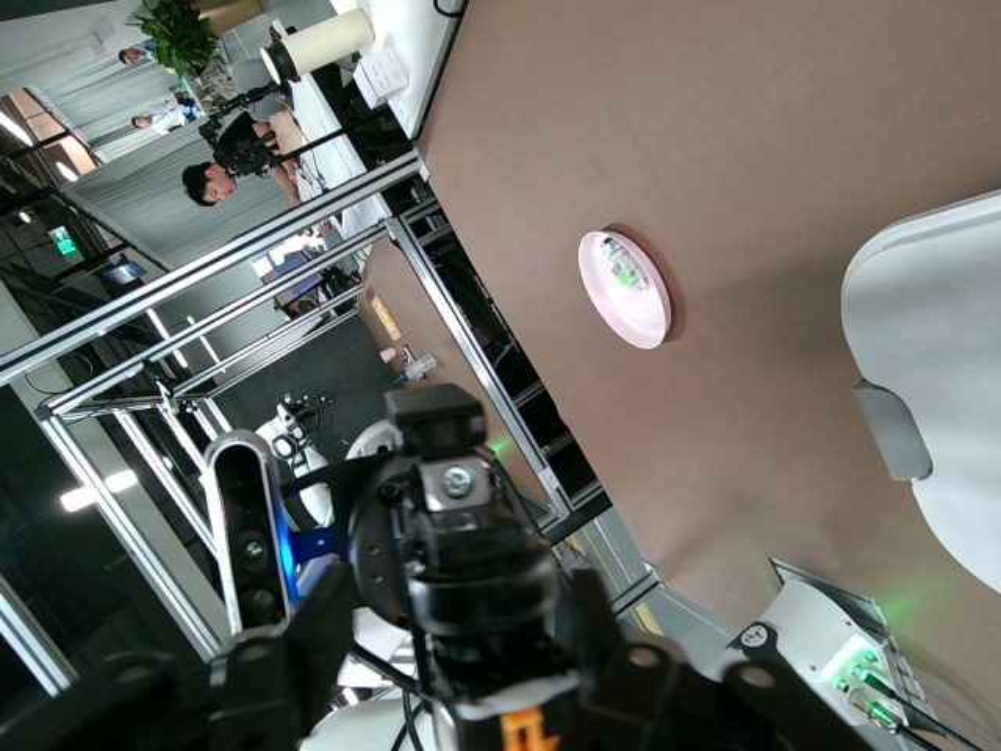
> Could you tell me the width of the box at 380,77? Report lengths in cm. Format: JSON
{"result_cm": 9.7}
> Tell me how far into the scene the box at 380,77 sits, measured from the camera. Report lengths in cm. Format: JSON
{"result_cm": 119.5}
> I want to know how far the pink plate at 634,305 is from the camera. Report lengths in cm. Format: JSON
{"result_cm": 85.2}
